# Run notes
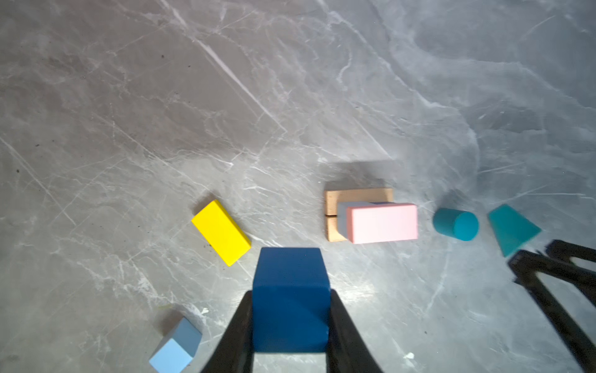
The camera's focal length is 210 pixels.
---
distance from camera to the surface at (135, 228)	22 cm
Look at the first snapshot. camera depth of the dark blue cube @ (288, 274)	9 cm
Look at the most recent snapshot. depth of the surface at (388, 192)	23 cm
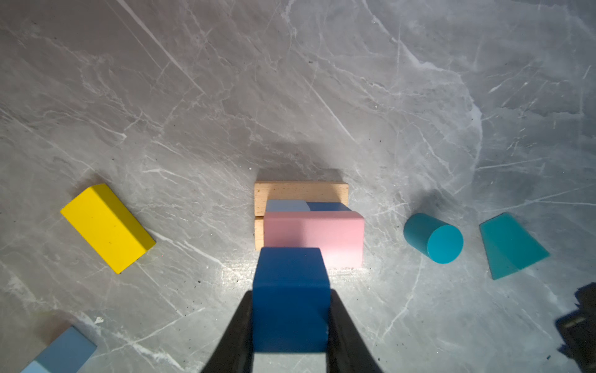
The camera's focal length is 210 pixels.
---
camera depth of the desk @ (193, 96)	16 cm
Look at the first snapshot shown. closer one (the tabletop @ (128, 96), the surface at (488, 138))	the tabletop @ (128, 96)
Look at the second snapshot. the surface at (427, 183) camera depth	19 cm
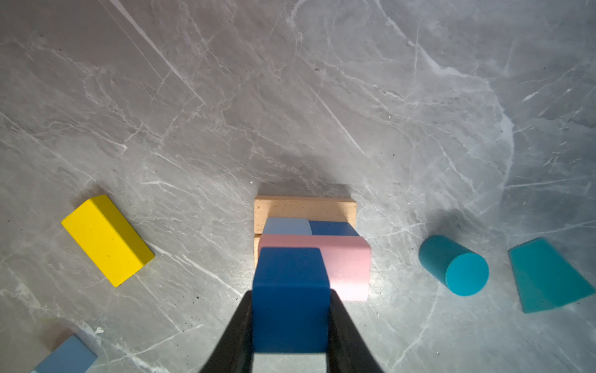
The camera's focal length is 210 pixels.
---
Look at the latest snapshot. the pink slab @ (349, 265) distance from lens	11 cm
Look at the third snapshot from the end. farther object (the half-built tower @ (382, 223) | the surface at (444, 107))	the surface at (444, 107)
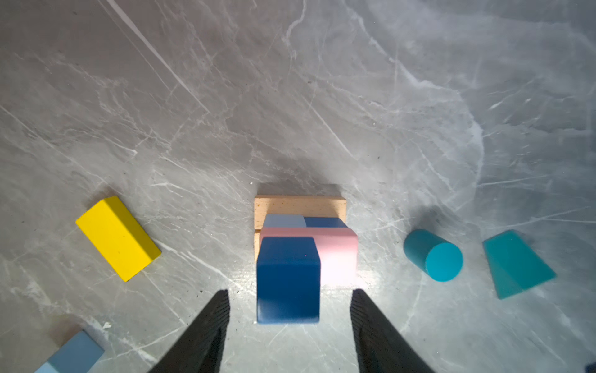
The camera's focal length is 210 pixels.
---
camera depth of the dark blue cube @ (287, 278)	10 cm
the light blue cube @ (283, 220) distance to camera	15 cm
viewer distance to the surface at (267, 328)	20 cm
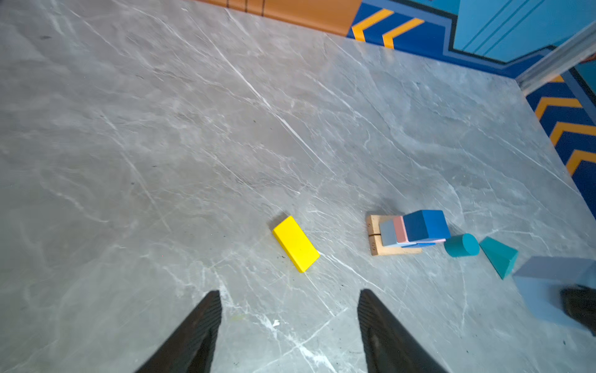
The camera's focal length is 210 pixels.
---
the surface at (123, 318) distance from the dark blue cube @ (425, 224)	33 cm
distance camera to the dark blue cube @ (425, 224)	23 cm
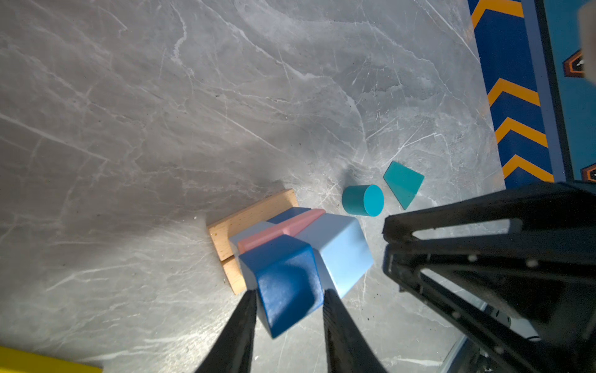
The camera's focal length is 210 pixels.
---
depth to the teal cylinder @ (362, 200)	20 cm
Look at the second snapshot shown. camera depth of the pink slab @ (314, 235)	12 cm
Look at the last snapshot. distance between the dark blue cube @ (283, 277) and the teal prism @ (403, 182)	22 cm
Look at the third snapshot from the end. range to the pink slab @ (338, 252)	13 cm
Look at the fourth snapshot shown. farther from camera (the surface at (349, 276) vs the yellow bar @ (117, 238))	the yellow bar @ (117, 238)
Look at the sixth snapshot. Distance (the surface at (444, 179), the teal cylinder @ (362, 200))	22 cm
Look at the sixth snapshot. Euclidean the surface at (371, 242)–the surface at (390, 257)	16 cm
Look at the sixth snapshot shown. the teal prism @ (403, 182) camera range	25 cm
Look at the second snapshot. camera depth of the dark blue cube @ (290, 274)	8 cm
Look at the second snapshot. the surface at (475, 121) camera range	18 cm
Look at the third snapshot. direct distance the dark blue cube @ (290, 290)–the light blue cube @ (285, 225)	6 cm
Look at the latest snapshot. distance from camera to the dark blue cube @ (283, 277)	9 cm
